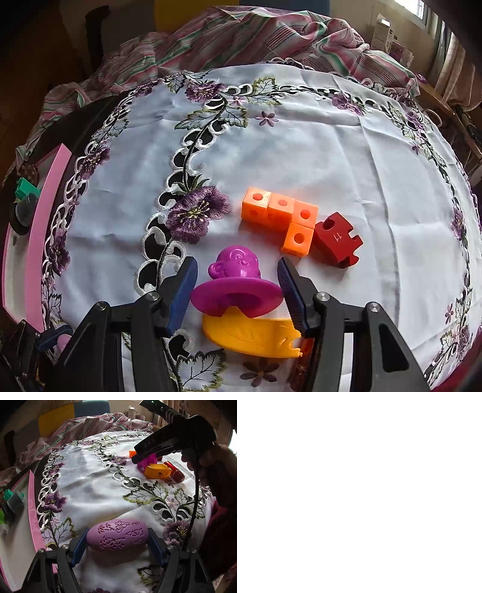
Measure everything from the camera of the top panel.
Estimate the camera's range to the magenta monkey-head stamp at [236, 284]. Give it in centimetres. 9.0
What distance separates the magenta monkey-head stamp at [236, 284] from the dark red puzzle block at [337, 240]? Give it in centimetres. 9.1
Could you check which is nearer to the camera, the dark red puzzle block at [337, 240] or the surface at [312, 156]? dark red puzzle block at [337, 240]
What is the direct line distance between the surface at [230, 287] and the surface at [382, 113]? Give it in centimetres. 35.9
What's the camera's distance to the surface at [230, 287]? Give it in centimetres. 9.1
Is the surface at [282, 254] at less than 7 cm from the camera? No
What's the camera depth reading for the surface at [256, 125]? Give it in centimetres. 20.7
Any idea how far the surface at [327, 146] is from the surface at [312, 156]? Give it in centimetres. 3.0
